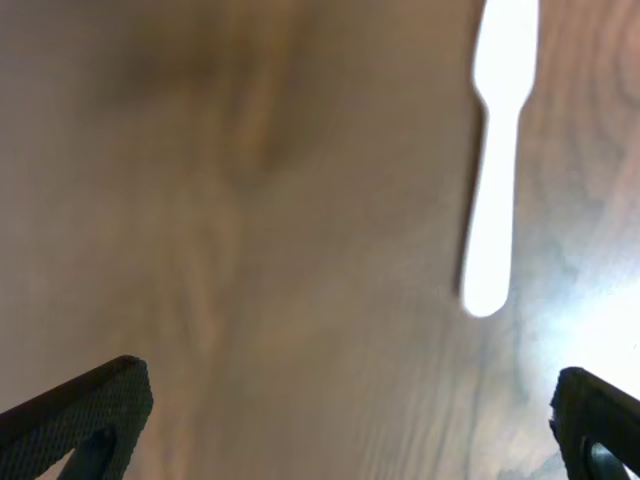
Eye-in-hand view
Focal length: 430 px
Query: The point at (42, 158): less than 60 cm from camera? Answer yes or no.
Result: yes
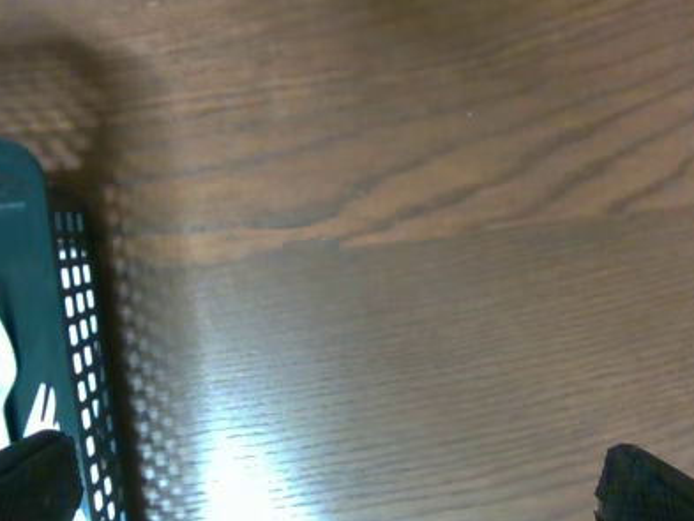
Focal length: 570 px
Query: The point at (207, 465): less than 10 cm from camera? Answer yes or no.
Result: no
